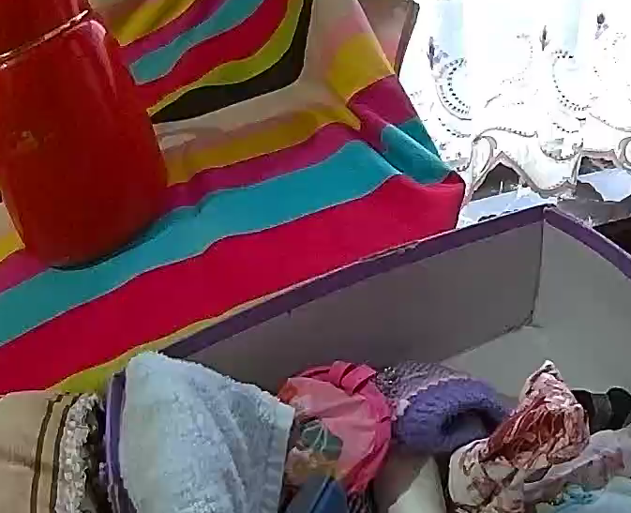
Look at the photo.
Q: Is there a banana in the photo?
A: No, there isn't.
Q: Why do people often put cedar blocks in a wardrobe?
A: To keep moths away
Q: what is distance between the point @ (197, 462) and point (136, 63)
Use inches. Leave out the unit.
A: 25.3
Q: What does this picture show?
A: A shiny red container stands on a brightly striped cloth beside an open purple-edged box with assorted fabric items, with a sheer patterned curtain behind.
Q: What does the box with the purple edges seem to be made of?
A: Cardboard
